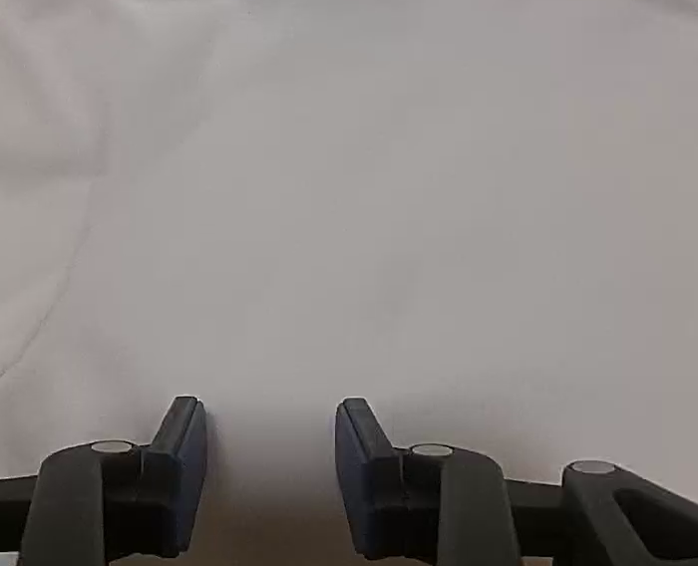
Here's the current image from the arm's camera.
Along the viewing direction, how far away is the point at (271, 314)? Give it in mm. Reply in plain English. Relative to the camera, the point at (271, 314) sits at a depth of 193 mm.
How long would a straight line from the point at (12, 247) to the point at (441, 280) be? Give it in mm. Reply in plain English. The distance separating the point at (12, 247) and the point at (441, 280) is roughly 121 mm.
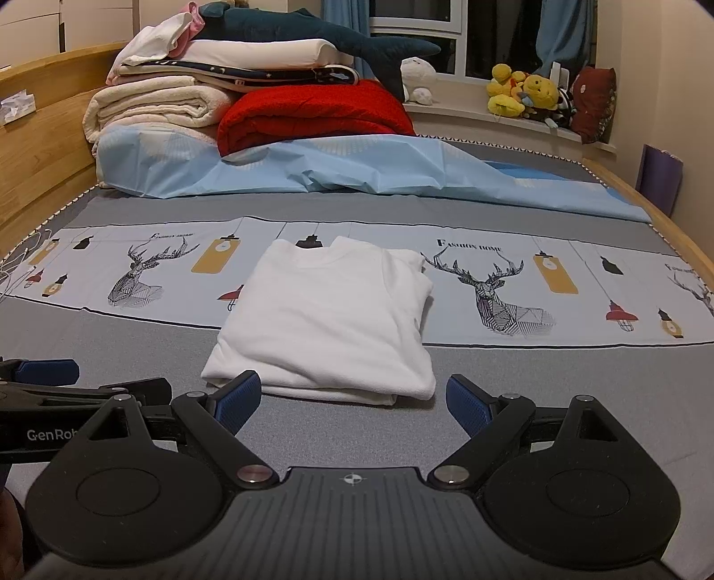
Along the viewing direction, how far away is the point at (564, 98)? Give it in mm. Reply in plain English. Relative to the camera, the point at (564, 98) sits at a depth of 1113 mm.
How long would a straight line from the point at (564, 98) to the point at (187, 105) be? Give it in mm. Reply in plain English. The distance separating the point at (564, 98) and the point at (187, 105) is roughly 1561 mm.
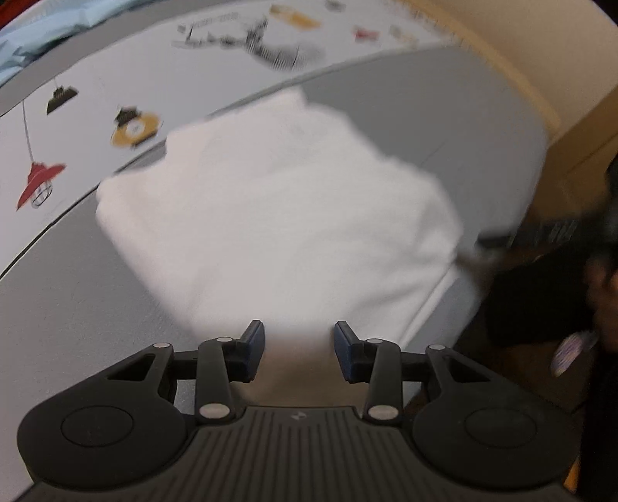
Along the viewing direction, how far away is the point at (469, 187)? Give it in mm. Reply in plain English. Relative to the camera, the point at (469, 187) sits at a depth of 339 mm.
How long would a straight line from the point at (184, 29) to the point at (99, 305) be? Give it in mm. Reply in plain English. The distance separating the point at (184, 29) and the point at (99, 305) is roughly 481 mm.
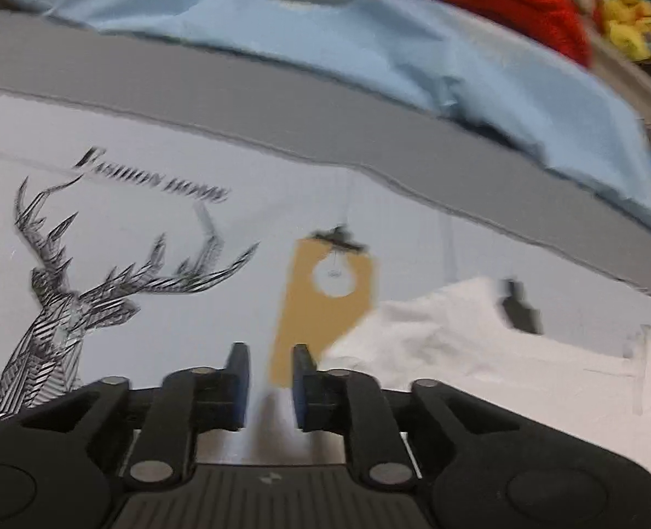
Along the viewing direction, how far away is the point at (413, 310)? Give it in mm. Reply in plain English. Relative to the camera, the point at (413, 310) sits at a depth of 251 mm.
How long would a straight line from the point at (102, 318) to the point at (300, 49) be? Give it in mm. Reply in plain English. The distance separating the point at (102, 318) and the point at (300, 49) is roughly 390 mm.
